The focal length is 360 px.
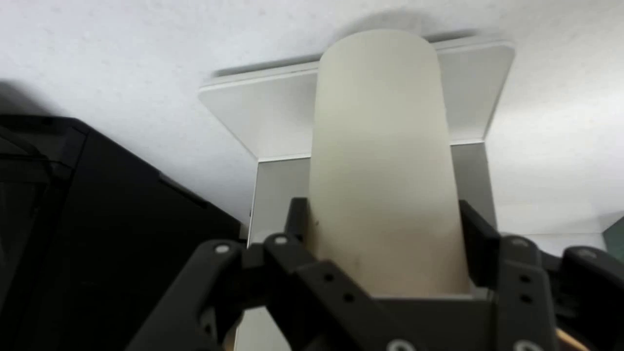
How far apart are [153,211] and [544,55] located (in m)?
0.363

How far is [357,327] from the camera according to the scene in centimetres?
7.5

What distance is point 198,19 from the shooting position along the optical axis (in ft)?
0.635

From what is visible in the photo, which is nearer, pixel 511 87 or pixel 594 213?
pixel 511 87

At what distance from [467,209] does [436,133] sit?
35mm

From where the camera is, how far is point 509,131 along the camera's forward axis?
28.4 cm

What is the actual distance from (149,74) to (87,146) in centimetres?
11.1

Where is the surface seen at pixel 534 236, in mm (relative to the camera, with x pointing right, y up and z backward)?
(334, -90, -543)

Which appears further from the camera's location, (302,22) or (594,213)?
(594,213)

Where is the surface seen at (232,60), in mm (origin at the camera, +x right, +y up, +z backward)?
(-50, 73, -222)

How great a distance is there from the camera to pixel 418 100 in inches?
6.00

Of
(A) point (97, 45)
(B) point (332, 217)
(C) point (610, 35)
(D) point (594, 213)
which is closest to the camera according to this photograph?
(B) point (332, 217)

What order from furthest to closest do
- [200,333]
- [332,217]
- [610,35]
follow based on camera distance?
[610,35] → [332,217] → [200,333]

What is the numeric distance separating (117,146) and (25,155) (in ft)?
0.236

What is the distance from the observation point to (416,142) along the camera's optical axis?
0.143 metres

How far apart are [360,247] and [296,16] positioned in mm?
128

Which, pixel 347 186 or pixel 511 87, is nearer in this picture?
pixel 347 186

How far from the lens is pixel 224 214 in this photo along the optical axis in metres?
0.514

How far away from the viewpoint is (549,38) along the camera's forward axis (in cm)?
19.4

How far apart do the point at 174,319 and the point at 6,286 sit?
0.244m

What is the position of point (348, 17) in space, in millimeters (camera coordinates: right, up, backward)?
(18, 84, -188)

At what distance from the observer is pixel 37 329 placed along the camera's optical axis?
263 mm

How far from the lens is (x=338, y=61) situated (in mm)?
167
